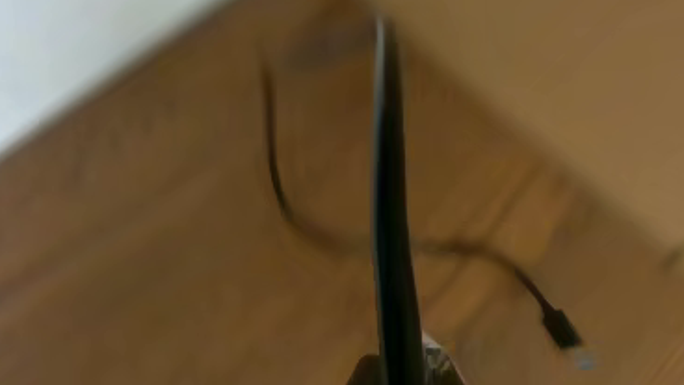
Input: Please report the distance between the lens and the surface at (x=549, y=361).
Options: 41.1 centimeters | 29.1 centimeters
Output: 41.1 centimeters
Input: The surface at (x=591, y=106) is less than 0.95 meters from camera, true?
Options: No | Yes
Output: Yes
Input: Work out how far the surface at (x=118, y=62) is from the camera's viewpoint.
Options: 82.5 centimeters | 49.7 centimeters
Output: 49.7 centimeters
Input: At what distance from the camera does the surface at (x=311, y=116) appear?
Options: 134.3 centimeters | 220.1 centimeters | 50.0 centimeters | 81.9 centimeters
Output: 50.0 centimeters
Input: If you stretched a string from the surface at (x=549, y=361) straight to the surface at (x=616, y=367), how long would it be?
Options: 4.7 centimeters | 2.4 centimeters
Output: 4.7 centimeters
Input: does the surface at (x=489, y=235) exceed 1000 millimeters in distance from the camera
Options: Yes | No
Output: No
